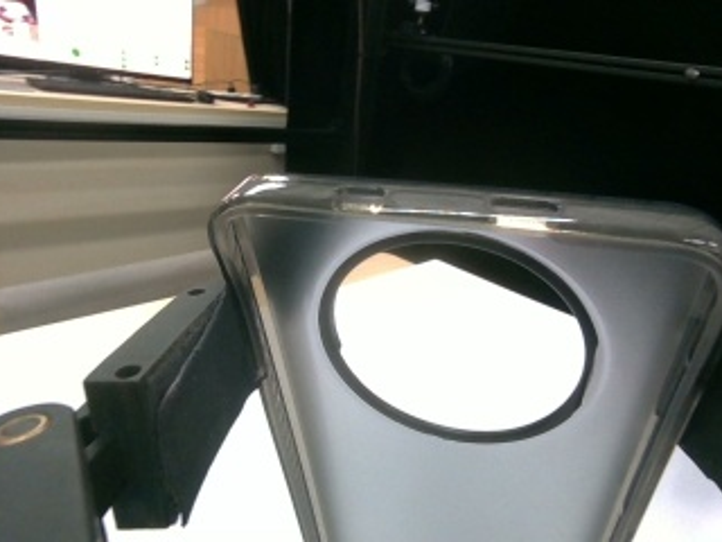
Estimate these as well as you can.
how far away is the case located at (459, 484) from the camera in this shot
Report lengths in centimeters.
It's about 9.1 centimeters away.
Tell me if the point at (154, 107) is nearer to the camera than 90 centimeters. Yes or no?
no
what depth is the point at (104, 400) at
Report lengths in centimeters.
6.5 centimeters.
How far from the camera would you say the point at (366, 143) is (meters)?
1.572 meters from the camera.
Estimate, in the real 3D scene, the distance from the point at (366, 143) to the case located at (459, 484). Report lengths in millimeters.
About 1548 millimeters.
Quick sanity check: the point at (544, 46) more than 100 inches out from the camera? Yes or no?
no
